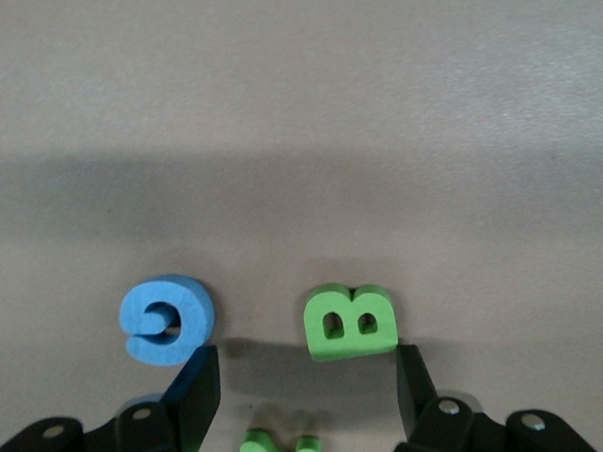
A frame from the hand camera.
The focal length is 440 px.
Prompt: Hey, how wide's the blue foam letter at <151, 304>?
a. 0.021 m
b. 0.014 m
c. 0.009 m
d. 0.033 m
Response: d

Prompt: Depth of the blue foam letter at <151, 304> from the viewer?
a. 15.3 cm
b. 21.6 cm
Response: a

